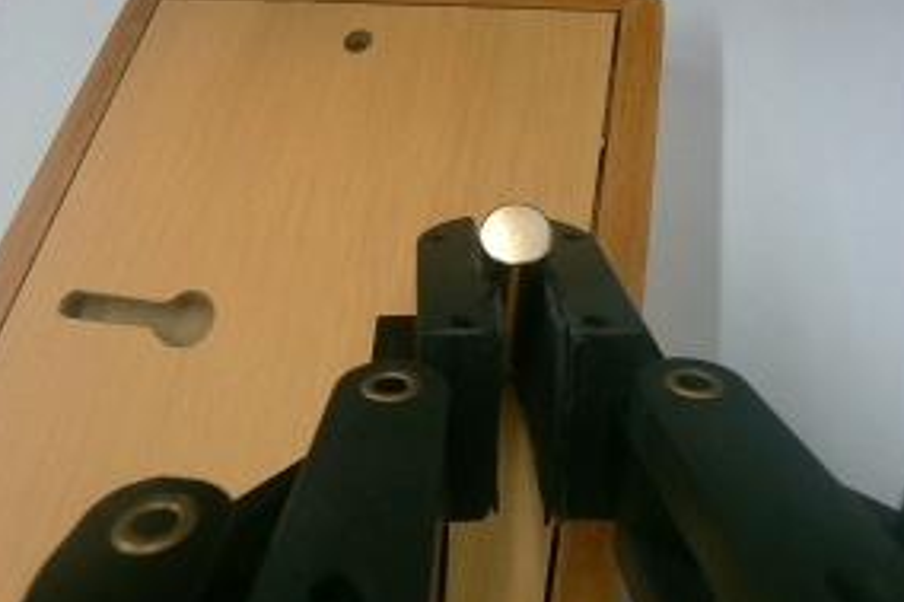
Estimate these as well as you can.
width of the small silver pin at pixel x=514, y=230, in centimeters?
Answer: 1.1 centimeters
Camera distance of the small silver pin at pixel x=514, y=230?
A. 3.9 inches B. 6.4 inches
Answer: A
